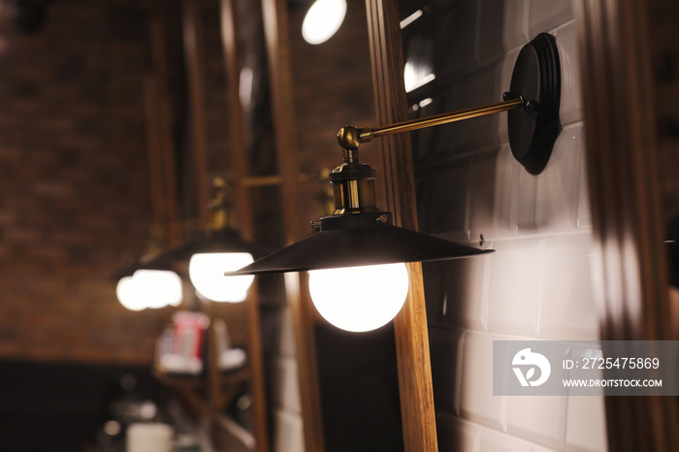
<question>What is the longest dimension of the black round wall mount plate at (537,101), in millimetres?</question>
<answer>Around 125 millimetres long.</answer>
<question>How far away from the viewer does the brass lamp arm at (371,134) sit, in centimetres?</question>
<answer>That's 97 centimetres.</answer>
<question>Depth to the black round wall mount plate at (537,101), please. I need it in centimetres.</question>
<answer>Around 94 centimetres.</answer>
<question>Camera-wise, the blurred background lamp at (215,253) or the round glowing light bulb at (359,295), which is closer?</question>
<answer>The round glowing light bulb is the nearer one.</answer>
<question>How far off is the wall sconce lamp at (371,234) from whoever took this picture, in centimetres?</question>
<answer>The depth is 88 centimetres.</answer>
